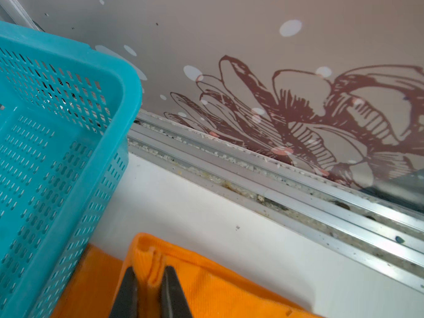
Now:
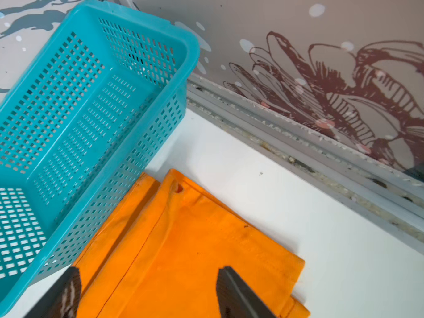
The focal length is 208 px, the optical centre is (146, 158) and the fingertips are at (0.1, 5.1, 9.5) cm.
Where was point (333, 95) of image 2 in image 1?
[296, 124]
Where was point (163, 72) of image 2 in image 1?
[91, 112]
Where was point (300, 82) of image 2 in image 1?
[257, 112]
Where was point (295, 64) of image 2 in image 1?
[254, 93]
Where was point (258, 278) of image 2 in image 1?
out of view
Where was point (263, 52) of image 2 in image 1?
[214, 80]
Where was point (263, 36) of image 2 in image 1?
[214, 62]
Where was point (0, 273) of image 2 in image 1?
out of view
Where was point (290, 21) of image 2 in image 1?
[252, 42]
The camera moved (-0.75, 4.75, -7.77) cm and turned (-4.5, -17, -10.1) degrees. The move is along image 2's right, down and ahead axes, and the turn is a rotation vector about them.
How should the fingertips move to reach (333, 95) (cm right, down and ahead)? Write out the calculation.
Same point in image 1: (296, 124)
Lens distortion: small
With the camera's turn undone = (296, 124) rotated by (4.5, 17, 10.1) degrees = (431, 136)
Shift in x = 431 - 333 = 98 px
Pixels from centre = 431 - 146 = 285 px
Depth = (focal length * move right - pixels from centre * move ahead) / shift = (208 * (-0.75) - 285 * (-7.77)) / 98 = (-156 - (-2214.45)) / 98 = 2058.45 / 98 = 21.0 cm
Right of the camera: about 18.9 cm
Down from the camera: about -5.9 cm
Offset = (right, down, depth) - fingertips = (18.9, -5.9, 21.0) - (0.1, 5.1, 9.5) = (18.8, -11.0, 11.5) cm
Is that point where the fingertips would close? no
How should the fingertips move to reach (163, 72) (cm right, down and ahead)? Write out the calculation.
Same point in image 1: (91, 112)
Lens distortion: small, but non-square pixels can throw off triangulation
Depth: about 29.1 cm
Right of the camera: about 2.4 cm
Down from the camera: about -11.2 cm
Offset = (right, down, depth) - fingertips = (2.4, -11.2, 29.1) - (0.1, 5.1, 9.5) = (2.3, -16.3, 19.6) cm
Is that point where the fingertips would close? no
